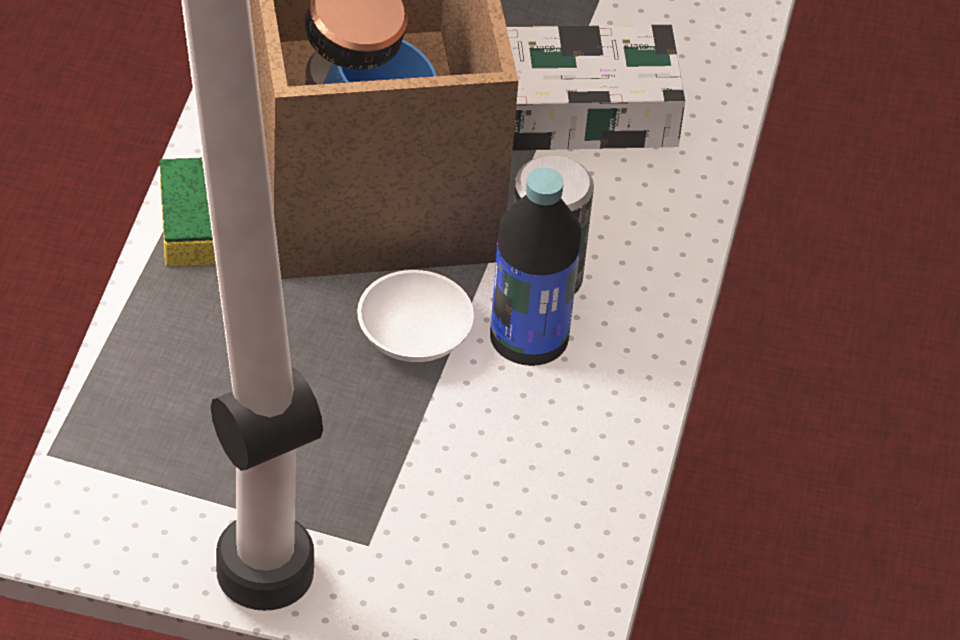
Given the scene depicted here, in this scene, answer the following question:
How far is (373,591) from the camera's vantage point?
2.585 m

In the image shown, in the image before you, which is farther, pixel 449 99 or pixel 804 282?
pixel 804 282

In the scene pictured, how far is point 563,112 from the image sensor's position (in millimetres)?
2884

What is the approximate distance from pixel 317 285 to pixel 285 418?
390 millimetres

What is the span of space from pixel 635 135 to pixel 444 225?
0.232 meters

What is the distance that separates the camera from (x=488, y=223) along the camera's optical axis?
109.69 inches

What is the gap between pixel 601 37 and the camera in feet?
9.623

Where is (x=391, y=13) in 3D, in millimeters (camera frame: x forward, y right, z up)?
(2778, -75, 261)

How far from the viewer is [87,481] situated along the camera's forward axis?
264.2 centimetres

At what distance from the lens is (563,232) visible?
265.0 cm

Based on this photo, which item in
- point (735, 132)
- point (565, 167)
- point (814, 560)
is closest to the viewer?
point (565, 167)

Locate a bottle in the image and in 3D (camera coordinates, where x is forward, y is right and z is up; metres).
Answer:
(535, 273), at (2.664, 0.045, 0.038)

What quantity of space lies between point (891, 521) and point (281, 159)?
3.785 feet

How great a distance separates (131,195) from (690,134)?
3.591ft

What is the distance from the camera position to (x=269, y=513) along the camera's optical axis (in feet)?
8.186

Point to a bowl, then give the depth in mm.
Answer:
(415, 315), 2774 mm

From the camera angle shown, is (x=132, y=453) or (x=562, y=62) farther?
(x=562, y=62)

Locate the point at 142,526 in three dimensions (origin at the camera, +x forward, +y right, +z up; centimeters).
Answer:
(261.5, -27.1, -16.6)

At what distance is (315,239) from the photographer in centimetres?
276.8
